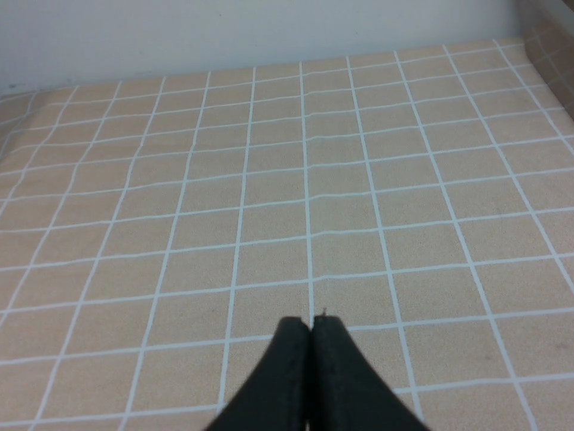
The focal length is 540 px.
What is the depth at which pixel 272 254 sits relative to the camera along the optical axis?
1.169ft

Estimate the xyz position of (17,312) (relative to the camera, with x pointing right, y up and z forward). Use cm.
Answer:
(-17.1, -6.2, 34.8)

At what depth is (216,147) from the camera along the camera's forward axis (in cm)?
46.7

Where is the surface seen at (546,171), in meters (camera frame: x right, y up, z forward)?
(0.183, 0.031, 0.380)

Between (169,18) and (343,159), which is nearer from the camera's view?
(343,159)

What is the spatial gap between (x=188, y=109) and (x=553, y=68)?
32.3 centimetres

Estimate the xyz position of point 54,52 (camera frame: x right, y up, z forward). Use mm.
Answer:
(-251, 175, 595)

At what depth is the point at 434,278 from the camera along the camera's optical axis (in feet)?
1.053

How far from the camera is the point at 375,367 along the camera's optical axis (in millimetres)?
281

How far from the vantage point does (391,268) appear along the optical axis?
33.2 cm

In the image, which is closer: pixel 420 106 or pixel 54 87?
pixel 420 106

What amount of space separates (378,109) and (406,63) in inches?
3.50

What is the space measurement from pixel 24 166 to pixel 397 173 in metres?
0.325

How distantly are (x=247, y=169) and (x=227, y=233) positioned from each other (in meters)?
0.076

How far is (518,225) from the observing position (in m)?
0.343

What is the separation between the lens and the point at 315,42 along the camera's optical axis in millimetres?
572

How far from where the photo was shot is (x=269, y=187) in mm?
413

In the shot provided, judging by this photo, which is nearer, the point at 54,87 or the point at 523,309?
the point at 523,309

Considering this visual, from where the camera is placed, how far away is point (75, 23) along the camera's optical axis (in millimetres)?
571

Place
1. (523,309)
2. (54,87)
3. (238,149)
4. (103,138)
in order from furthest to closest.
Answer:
(54,87)
(103,138)
(238,149)
(523,309)

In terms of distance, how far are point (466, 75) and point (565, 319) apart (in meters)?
0.285

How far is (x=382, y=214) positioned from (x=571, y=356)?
0.146 m

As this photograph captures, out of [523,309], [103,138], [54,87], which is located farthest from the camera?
[54,87]
